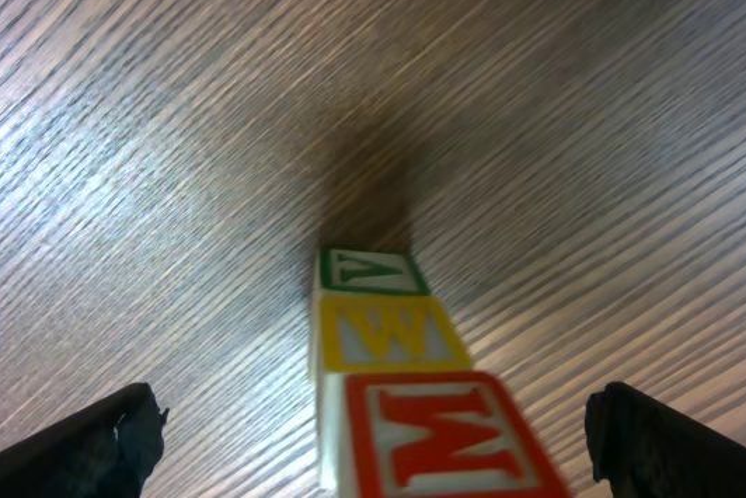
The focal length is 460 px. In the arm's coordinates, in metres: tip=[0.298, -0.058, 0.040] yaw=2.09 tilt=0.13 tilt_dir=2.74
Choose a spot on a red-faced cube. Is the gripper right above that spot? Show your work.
Red-faced cube: at (438, 442)
Spot straight below the gripper: (360, 288)
Offset right in the image ≈ 0.007 m
Offset up in the image ≈ 0.014 m, ignoring height (the point only appears below the landing spot because of the viewpoint)
Image right, in the arm's axes = (cos(yaw), sin(yaw)) = (cos(2.09), sin(2.09)) = (-0.496, 0.868)
Image up, in the arm's axes = (-sin(yaw), cos(yaw)) = (-0.868, -0.496)
Move = offset right · image right + offset up · image up = 0.007 · (-0.496, 0.868) + 0.014 · (-0.868, -0.496) = (-0.016, -0.001) m
Target = tip + move = (0.298, -0.058) + (-0.016, -0.001) = (0.282, -0.059) m
Length of the move = √((-0.016)² + (-0.001)²) = 0.016 m
Lined up (within 0.02 m)? 0.016 < 0.02, so yes
